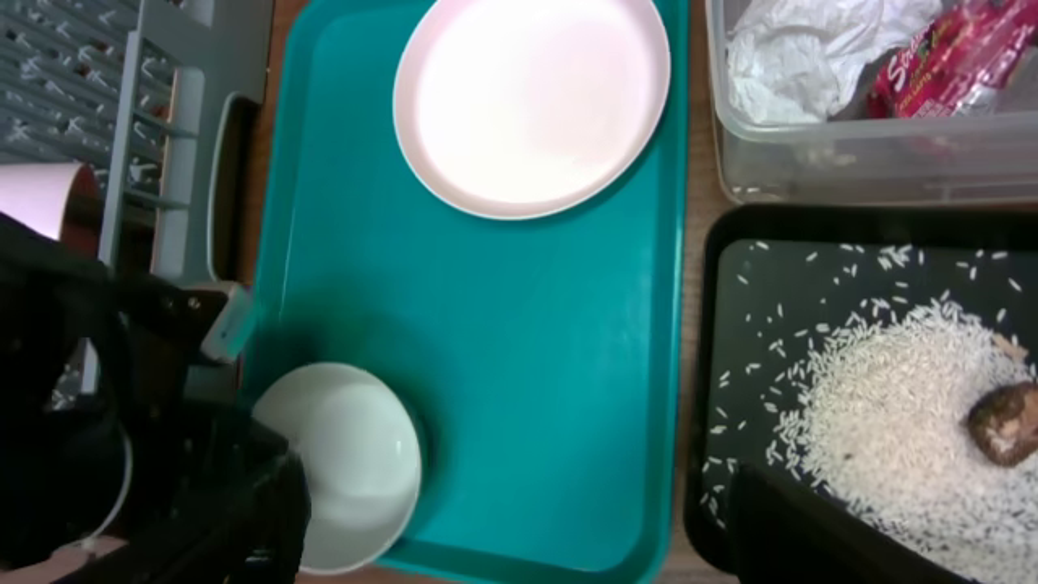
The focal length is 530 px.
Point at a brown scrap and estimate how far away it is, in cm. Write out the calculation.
Pixel: (1004, 425)
Opposite edges: (1001, 386), (1001, 466)
Apparent size = 466 − 386 = 80 px
Physical size ≈ 3.8 cm
Depth = focal length × physical size / apparent size = 530 × 3.8 / 80 = 25.2 cm
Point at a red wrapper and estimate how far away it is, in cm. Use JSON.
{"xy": [957, 65], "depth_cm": 27.3}
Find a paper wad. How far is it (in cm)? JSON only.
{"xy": [805, 59], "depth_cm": 27.2}
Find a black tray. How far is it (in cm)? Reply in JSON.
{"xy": [733, 325], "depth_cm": 30.4}
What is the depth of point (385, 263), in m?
0.38
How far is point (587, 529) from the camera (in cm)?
31.3
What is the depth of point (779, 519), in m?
0.08
